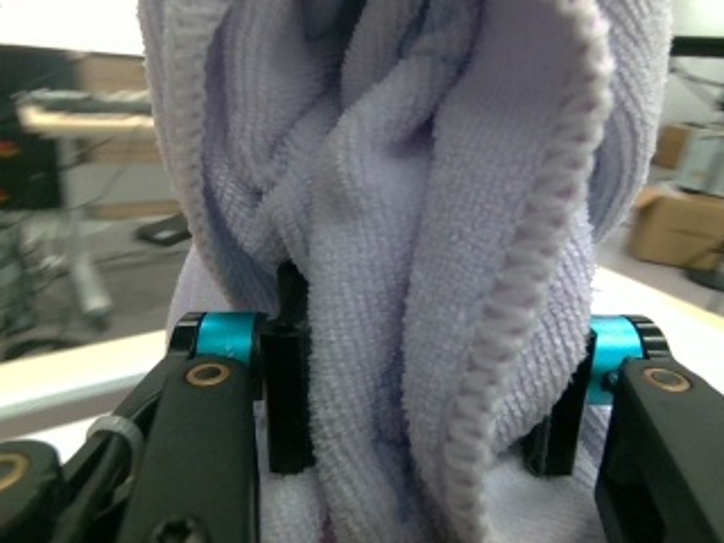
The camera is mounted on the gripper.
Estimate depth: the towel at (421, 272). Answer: 6.8 centimeters
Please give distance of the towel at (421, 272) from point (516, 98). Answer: 2.5 centimeters
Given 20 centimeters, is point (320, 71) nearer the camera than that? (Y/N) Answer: Y
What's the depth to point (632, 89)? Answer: 6.1 centimeters
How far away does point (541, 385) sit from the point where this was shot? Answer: 6.9 centimeters
